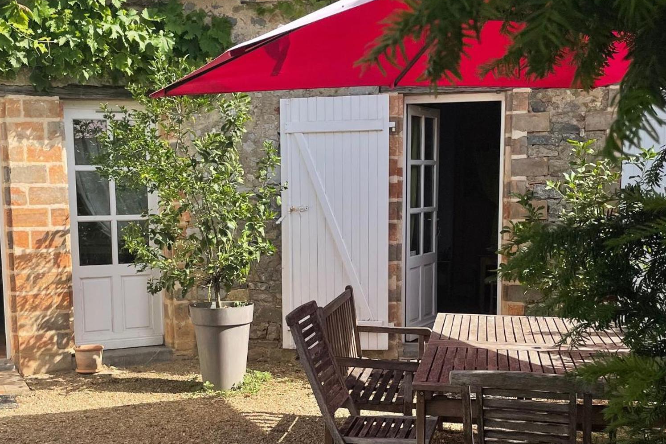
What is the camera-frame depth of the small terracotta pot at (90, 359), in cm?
673.4
